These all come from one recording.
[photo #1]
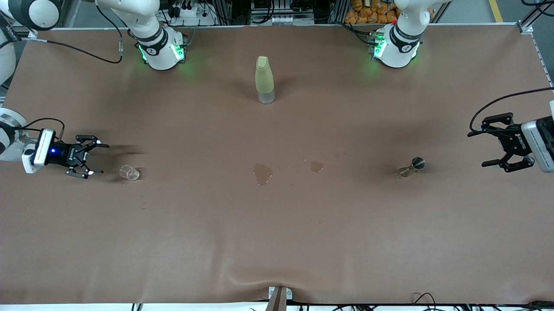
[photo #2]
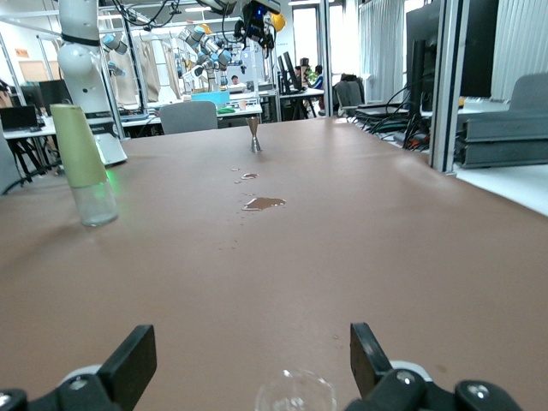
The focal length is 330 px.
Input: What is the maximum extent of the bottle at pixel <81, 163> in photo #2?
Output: 23.6 centimeters.
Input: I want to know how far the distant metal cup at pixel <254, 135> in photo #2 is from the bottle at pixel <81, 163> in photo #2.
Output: 70.1 centimeters.
